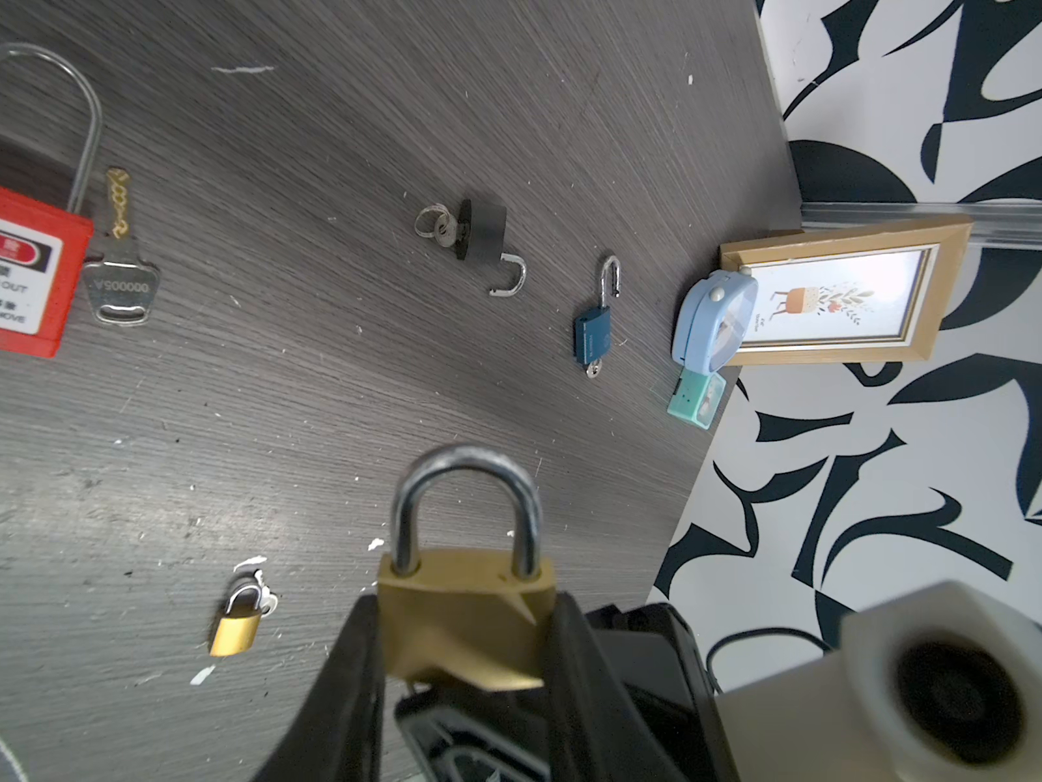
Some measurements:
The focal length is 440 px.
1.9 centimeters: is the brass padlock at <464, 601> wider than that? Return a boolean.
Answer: True
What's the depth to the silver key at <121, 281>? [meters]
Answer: 0.165
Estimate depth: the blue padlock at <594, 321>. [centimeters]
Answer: 34.7
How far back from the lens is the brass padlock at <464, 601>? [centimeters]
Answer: 8.3
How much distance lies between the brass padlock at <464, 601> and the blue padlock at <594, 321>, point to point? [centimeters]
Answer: 29.5
